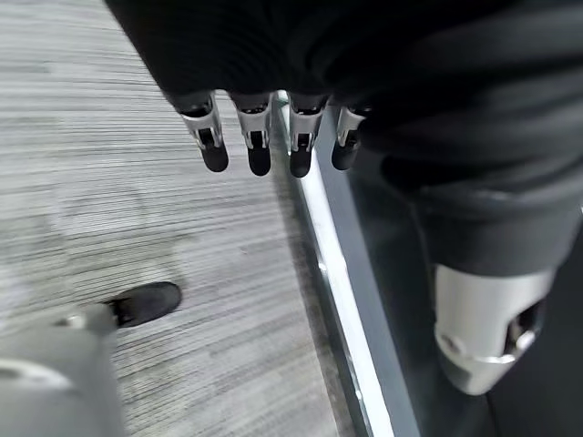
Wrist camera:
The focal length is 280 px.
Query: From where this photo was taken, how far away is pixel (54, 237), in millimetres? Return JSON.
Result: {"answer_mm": 482}
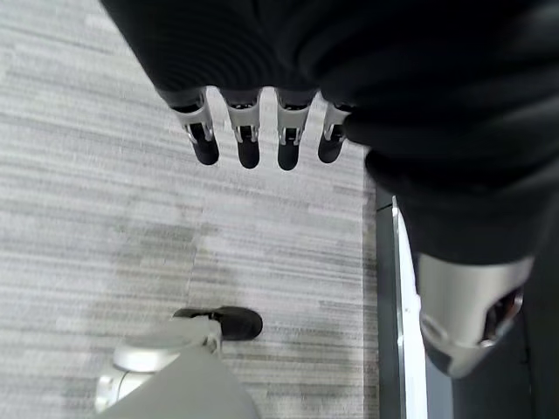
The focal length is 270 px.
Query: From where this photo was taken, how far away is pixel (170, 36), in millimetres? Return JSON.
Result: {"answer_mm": 55}
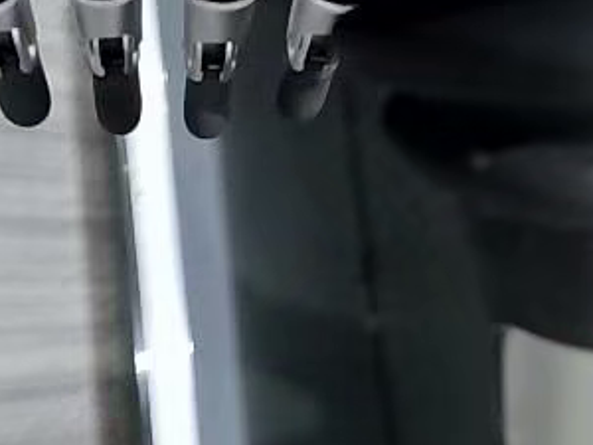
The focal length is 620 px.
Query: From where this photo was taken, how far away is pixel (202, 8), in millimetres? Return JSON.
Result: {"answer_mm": 122}
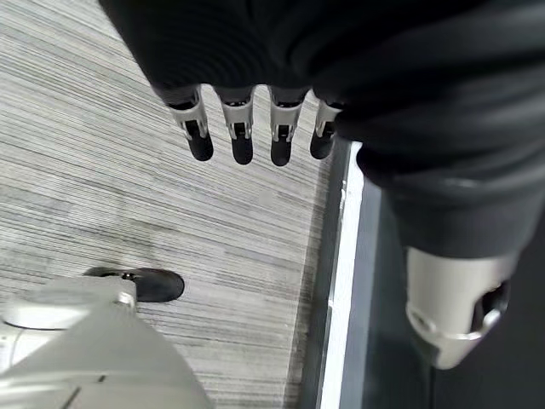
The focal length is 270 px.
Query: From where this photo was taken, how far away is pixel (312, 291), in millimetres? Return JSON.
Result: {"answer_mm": 707}
